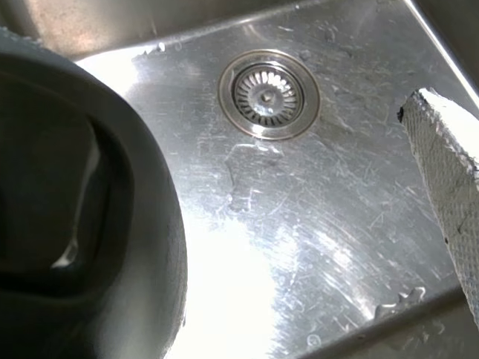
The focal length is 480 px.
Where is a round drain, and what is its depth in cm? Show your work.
Pixel: (269, 102)
Edges: (219, 94), (318, 94)
Apparent size = 318 − 219 = 99 px
Physical size ≈ 11.6 cm
Distance from the camera = focal length × physical size / apparent size = 480 × 11.6 / 99 = 56.2 cm
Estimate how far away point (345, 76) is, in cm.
57.5
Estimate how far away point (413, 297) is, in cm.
49.0
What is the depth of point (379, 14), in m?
0.615
